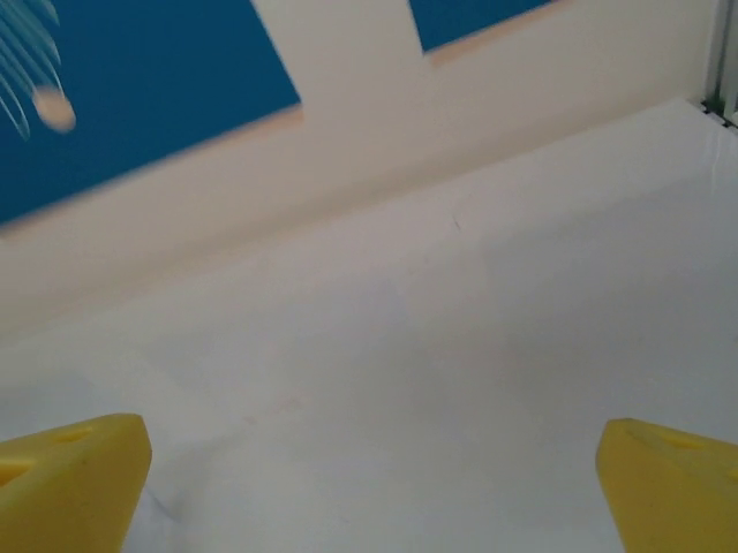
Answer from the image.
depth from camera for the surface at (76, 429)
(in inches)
3.3

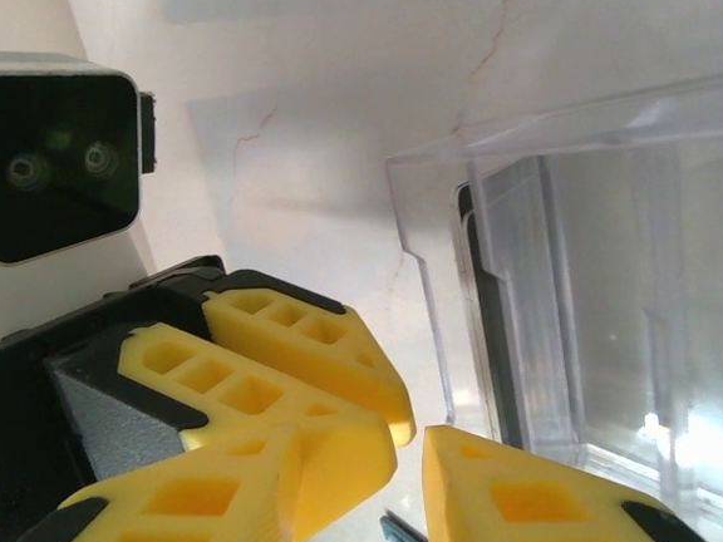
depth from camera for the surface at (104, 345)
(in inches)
4.3

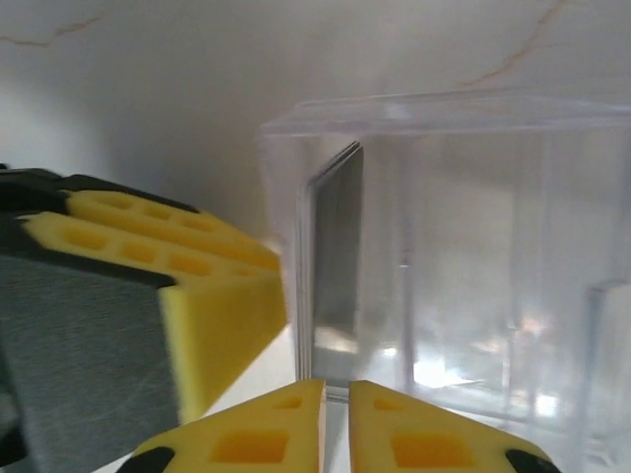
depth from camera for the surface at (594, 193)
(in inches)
4.3

